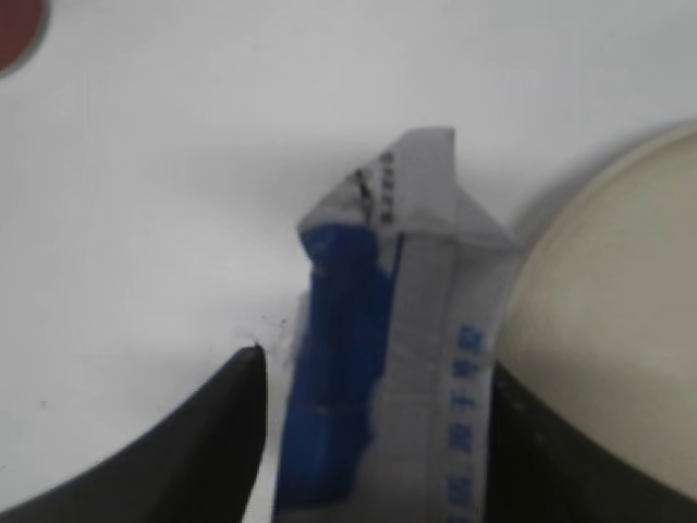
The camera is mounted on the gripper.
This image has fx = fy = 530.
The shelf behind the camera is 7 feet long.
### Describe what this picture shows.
A blurry blue and silvery-white object with printed writing is between two black gripper fingers above a white surface, with a round cream-coloured object to the right.

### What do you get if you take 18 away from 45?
Taking 18 away from 45 leaves 27.

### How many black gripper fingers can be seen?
Two fingers.

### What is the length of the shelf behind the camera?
The shelf is 7 feet long.

### What's the camera depth reading for the spot at 186,239 (m)? Number only.
0.162

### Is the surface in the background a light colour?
Yes, the background surface is white.

### The point located at 611,304 is how far from the spot at 186,239 (m)? Number only.
0.131

### Tell me the distance from the viewpoint to the point located at 611,304. Give it in m. Number only.
0.165

### Estimate the camera's range to the spot at 289,317. Give it in m. Number only.
0.163

